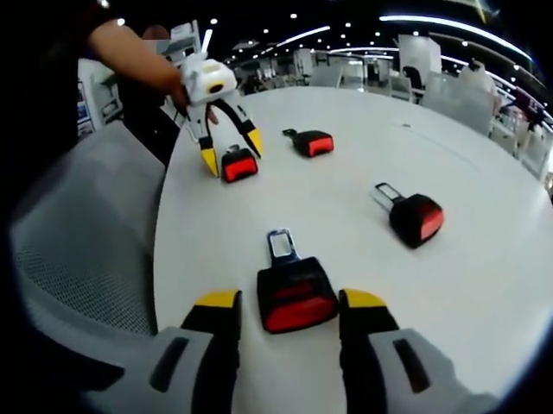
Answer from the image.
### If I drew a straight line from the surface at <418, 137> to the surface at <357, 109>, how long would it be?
approx. 29.4cm

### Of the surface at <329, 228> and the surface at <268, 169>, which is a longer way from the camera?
the surface at <268, 169>

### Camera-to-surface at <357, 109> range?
approx. 54.2cm

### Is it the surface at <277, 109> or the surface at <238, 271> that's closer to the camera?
the surface at <238, 271>

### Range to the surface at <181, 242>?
approx. 18.5cm

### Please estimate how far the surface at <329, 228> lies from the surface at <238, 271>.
approx. 9.4cm

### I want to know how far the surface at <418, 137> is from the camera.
approx. 32.5cm

